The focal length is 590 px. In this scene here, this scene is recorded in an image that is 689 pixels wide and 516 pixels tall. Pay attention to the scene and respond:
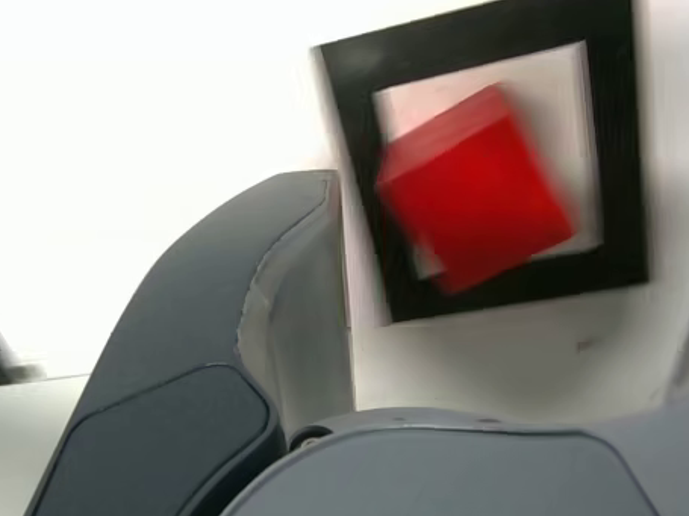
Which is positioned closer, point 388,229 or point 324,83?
point 324,83

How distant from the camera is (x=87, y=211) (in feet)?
0.73

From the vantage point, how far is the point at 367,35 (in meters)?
0.18

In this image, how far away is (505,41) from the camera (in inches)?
7.06

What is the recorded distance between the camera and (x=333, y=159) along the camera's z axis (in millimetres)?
202

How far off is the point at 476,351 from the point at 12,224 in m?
0.19

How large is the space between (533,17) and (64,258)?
0.19 m

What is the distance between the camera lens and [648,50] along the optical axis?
0.18 metres

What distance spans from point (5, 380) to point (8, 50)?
15.1 centimetres

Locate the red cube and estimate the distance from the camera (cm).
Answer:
(474, 188), 16.7 cm

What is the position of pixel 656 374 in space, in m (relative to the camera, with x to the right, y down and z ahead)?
(0.119, 0.044, 0.228)

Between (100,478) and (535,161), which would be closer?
(100,478)

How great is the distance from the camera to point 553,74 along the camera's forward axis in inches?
7.17

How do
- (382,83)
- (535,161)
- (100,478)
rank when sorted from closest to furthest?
(100,478)
(535,161)
(382,83)

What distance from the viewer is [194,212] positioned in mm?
218

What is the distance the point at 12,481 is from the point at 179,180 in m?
0.20

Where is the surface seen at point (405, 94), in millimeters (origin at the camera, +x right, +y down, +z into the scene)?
(20, -53, 190)

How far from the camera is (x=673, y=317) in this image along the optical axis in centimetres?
21.6
